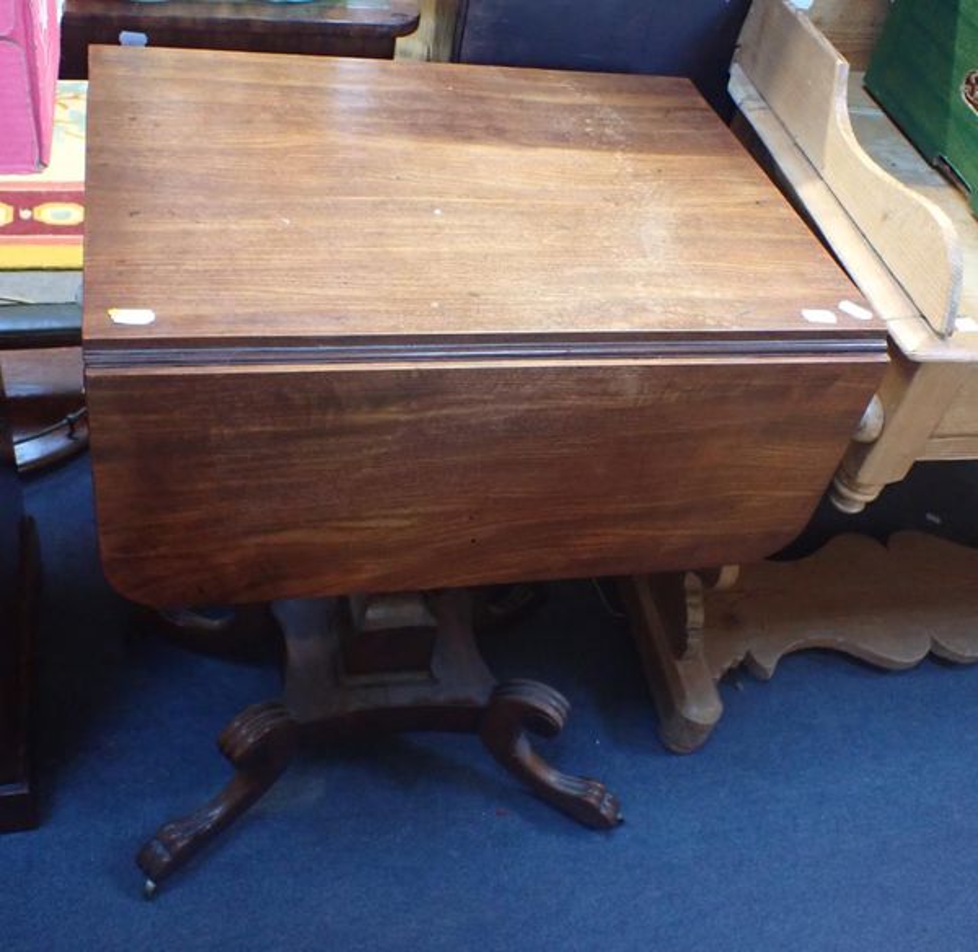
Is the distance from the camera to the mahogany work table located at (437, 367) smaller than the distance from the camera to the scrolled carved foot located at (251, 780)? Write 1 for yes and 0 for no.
1
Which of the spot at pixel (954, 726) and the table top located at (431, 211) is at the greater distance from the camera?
spot at pixel (954, 726)
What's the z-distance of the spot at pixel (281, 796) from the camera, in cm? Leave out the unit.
206.8
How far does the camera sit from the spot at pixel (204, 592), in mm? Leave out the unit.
1688
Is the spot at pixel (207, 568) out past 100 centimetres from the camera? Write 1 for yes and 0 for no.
1
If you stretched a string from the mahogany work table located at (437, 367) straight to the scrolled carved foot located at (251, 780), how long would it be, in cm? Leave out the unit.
63.1
